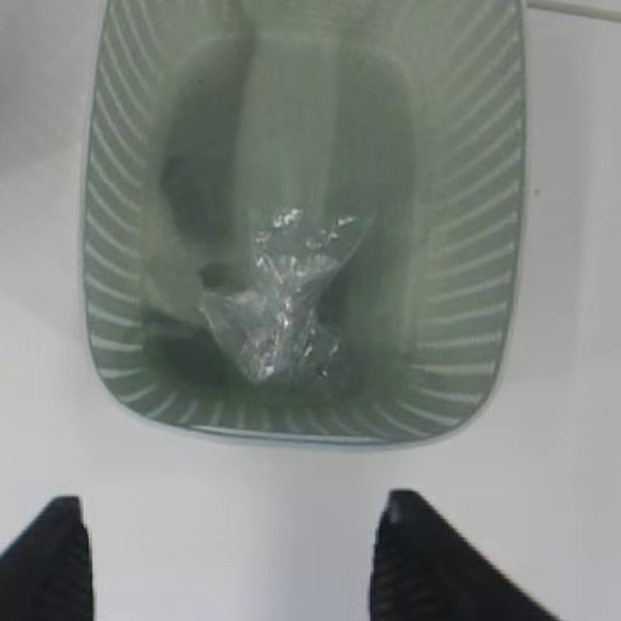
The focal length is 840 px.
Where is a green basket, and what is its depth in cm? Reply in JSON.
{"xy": [132, 237], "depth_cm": 36.1}
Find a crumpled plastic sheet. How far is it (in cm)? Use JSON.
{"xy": [280, 295], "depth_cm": 34.4}
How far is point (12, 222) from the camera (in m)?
0.384
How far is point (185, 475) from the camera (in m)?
0.373
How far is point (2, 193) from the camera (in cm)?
38.5
